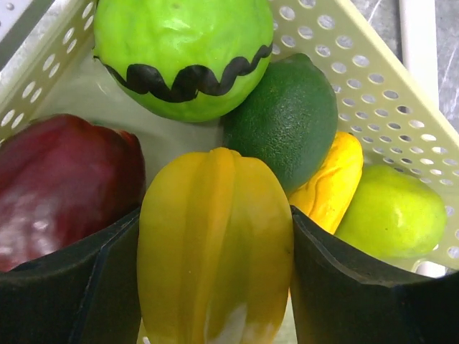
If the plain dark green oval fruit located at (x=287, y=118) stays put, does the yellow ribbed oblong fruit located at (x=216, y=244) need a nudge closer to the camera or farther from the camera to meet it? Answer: Farther
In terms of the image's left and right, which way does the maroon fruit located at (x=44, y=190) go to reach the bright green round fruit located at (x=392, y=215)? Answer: Right
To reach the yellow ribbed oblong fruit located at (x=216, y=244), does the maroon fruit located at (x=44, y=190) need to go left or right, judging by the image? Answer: Right
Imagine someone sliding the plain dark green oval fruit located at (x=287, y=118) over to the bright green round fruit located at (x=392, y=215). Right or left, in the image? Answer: Right
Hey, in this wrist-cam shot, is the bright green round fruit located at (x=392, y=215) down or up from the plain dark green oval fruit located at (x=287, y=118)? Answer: Down
